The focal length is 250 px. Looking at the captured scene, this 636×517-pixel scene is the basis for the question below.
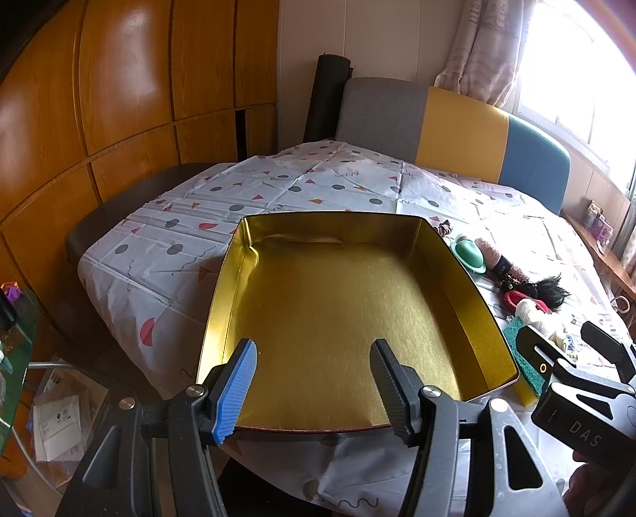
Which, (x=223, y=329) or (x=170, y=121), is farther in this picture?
(x=170, y=121)

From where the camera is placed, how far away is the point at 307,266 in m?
0.322

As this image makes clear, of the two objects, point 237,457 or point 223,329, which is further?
point 223,329

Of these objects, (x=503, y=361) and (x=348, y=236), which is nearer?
(x=503, y=361)

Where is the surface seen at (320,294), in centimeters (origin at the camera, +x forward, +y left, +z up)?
(28.8, -0.9, -1.9)

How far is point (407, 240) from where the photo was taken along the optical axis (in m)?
0.358

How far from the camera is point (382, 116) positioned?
2.782 ft

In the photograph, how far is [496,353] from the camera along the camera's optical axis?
18.4 centimetres

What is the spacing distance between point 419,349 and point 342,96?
3.834ft

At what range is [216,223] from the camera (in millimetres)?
409

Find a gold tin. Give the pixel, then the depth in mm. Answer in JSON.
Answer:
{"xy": [469, 318], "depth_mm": 236}

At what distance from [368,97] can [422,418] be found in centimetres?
115.7

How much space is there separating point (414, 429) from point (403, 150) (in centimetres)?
106.0

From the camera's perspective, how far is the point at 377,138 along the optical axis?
0.902 meters

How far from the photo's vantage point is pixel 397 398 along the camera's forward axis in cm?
7.7

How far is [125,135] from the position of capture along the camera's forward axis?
539 mm

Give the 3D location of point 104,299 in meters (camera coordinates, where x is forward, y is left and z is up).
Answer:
(0.273, 0.319, -0.033)

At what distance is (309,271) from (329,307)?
0.211ft
